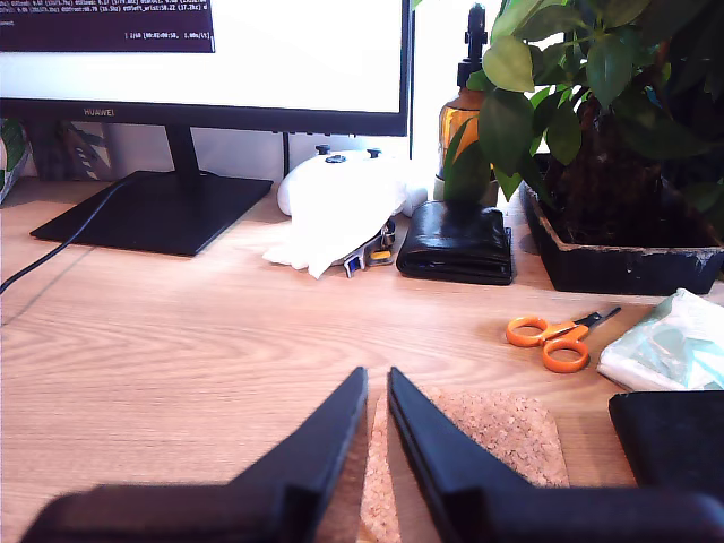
If I drew a straight line from the cork mat seen at x=499, y=437 to the surface at x=440, y=225, how long would it be in cm?
=> 22.4 cm.
At what distance from the camera does the surface at x=440, y=225 appear in cm?
=> 45.8 cm.
i need the depth for the surface at x=431, y=61
Use cm.
=> 54.5 cm.
